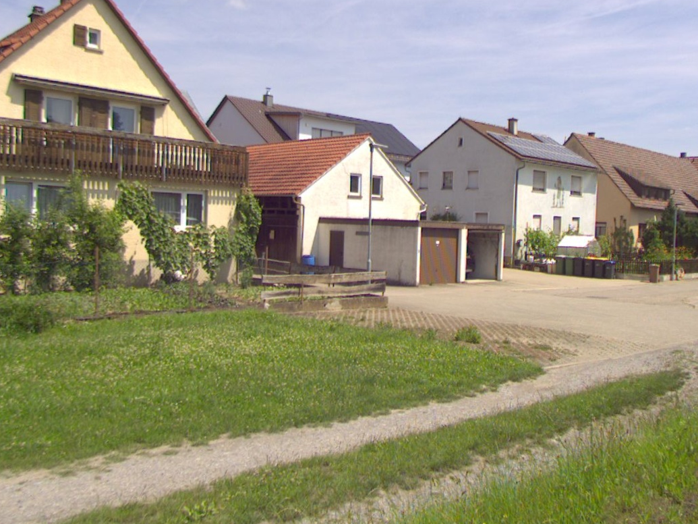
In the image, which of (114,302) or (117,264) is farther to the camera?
(117,264)

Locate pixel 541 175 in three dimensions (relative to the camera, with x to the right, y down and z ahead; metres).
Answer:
(12.55, -5.40, 43.35)

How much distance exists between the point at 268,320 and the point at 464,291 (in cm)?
1288

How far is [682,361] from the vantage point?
1060 centimetres

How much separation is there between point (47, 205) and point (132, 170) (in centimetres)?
257

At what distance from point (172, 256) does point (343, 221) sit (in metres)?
10.6

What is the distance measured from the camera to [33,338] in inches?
423

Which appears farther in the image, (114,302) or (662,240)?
(662,240)

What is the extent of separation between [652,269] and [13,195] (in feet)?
103

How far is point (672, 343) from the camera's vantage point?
12.6 meters

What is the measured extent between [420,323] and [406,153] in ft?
128

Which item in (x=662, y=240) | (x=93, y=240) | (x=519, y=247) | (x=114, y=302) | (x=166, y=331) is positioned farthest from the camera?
(x=662, y=240)

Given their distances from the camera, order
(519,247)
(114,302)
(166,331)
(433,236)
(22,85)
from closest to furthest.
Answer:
(166,331), (114,302), (22,85), (433,236), (519,247)

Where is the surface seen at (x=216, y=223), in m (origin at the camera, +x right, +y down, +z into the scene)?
(-4.46, -1.24, 22.57)

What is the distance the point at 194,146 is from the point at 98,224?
22.3 ft

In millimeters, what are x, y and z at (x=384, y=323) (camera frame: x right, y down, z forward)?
(699, 1139, 13073)

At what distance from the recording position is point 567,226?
45.6 metres

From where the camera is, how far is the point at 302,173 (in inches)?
1232

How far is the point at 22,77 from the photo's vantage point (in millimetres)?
19741

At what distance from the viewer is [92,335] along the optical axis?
10947 mm

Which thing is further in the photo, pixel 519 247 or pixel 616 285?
pixel 519 247

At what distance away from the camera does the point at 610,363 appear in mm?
10499

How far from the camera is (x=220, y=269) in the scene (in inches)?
898
